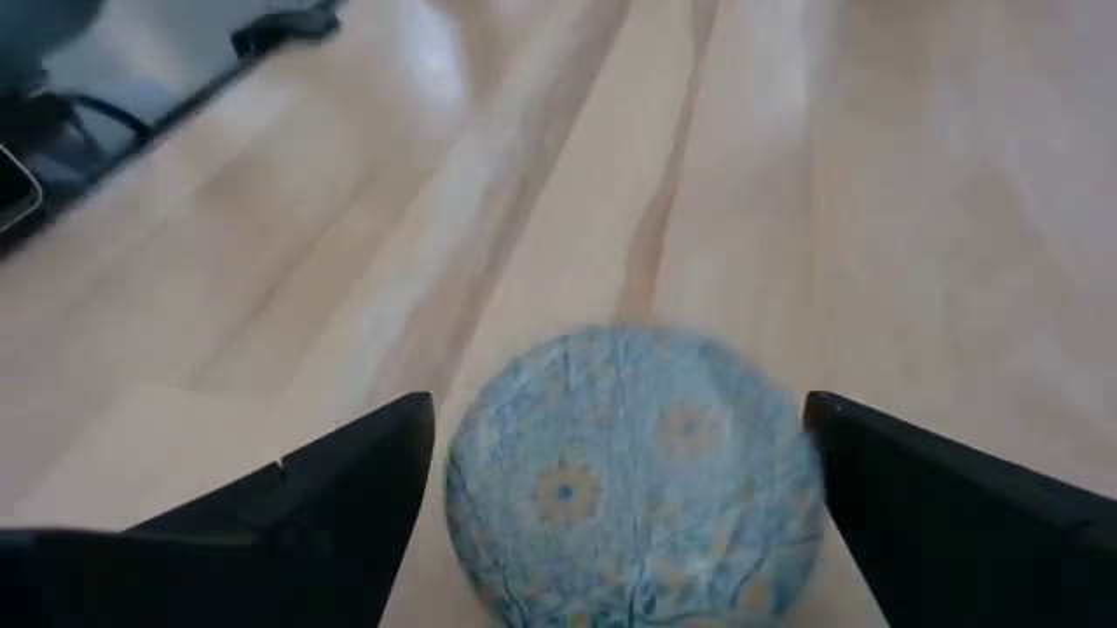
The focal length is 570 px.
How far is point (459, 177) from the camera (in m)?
0.219
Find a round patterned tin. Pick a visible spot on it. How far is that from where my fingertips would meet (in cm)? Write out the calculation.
Where the fingertips would meet: pixel (616, 415), depth ≈ 10.9 cm
Round patterned tin: pixel (637, 471), depth ≈ 8.4 cm
Forward = object depth − fingertip depth = 8.4 − 10.9 = -2.5 cm
Right of the fingertips ≈ 0.1 cm
Down from the fingertips ≈ 0.4 cm
Straight-line distance = √(forward² + right² + down²) = √((-2.5)² + 0.1² + 0.4²) = 2.5 cm
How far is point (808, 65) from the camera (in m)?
0.261
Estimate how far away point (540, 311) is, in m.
0.169
